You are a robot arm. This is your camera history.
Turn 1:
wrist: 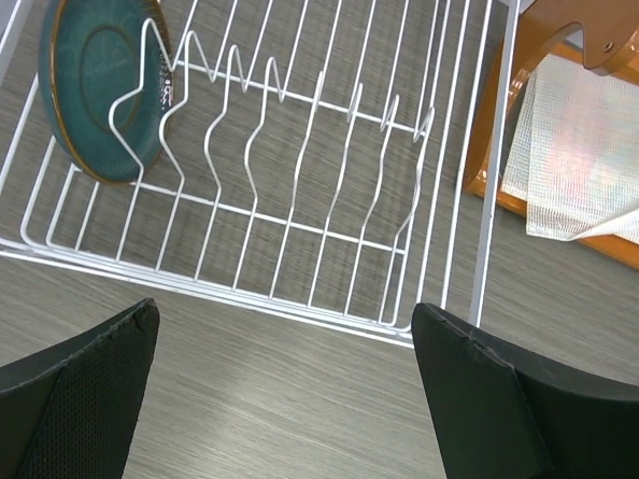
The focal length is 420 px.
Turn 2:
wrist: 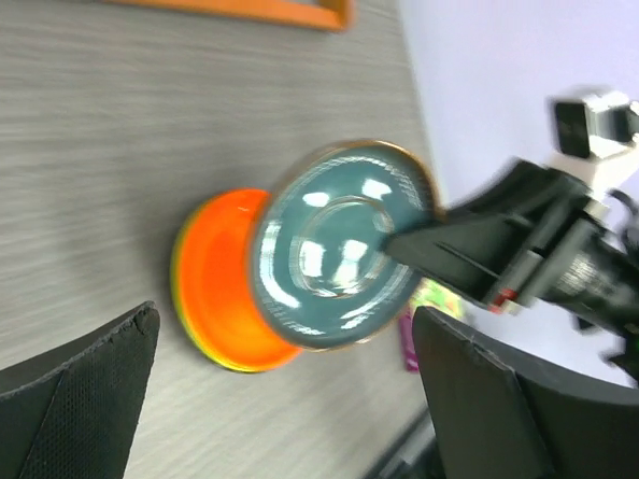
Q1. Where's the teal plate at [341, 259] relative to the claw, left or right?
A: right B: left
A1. A

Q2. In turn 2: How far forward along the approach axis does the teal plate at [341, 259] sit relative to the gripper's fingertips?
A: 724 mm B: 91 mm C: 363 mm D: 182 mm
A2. B

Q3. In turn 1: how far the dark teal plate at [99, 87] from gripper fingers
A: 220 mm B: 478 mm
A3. A

